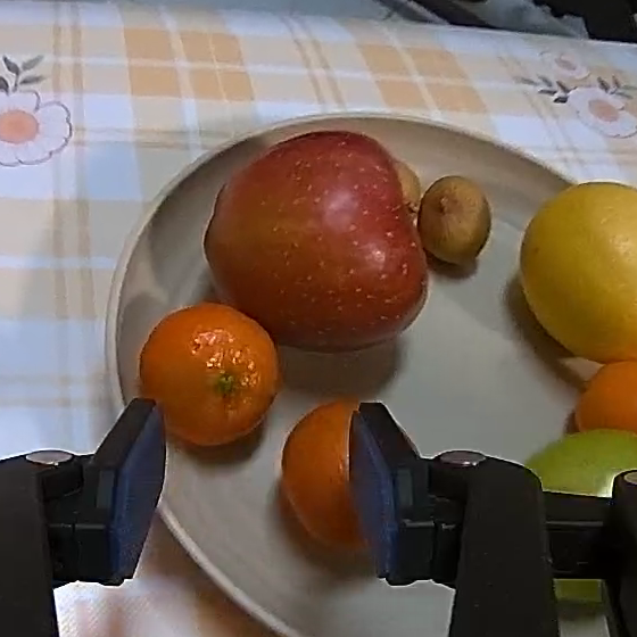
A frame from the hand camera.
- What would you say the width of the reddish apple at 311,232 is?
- 55 mm
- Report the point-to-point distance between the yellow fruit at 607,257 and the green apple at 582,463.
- 70 mm
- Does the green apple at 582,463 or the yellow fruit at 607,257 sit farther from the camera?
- the yellow fruit
